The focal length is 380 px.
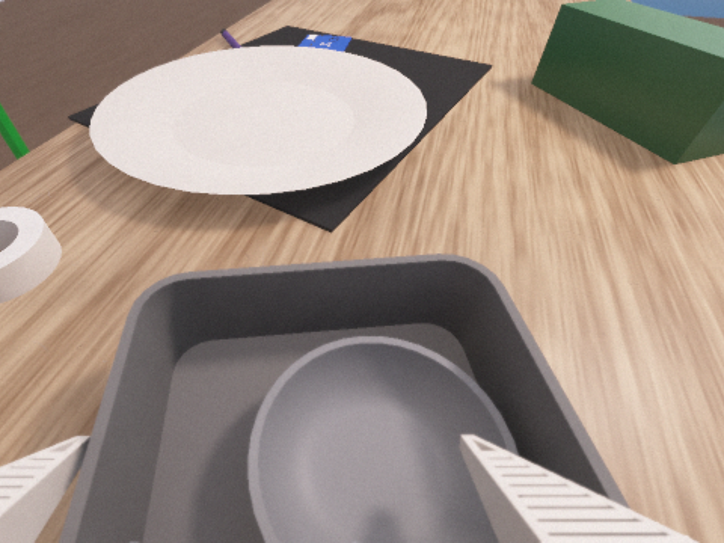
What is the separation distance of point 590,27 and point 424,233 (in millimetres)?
242

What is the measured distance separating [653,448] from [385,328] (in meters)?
0.105

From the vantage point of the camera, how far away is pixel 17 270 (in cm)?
16.5

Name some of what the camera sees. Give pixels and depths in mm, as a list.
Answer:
- bowl (371, 448): 135 mm
- plate (258, 119): 298 mm
- card (326, 41): 445 mm
- block (664, 77): 290 mm
- tray (239, 347): 161 mm

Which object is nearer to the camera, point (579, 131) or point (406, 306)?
point (406, 306)

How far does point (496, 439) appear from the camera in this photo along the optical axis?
0.417ft

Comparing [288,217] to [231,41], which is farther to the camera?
[231,41]

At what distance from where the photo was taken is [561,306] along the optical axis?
19.8cm

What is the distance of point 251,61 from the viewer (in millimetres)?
359

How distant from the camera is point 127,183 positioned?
0.788 ft

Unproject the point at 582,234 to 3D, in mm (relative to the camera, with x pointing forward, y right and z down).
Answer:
(237, 124, -21)

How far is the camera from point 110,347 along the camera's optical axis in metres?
0.158

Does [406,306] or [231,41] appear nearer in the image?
[406,306]

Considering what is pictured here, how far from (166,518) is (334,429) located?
2.41 inches

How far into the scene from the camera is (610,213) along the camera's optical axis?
0.829 ft

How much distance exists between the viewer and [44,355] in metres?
0.152

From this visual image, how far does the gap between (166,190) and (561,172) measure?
268 mm

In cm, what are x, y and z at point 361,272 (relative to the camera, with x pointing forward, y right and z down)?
(14.6, -0.1, 0.0)
